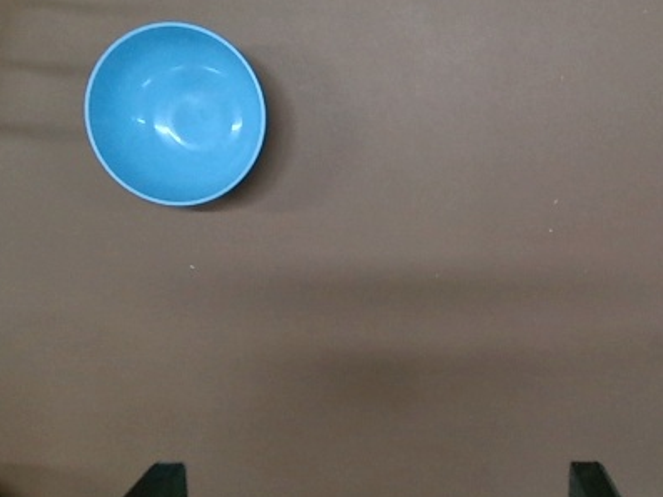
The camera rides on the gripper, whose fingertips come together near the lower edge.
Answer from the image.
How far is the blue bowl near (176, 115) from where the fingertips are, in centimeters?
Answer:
roughly 43.6 centimetres
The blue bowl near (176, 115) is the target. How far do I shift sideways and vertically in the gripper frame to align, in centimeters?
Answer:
18.9 centimetres left, 12.5 centimetres up
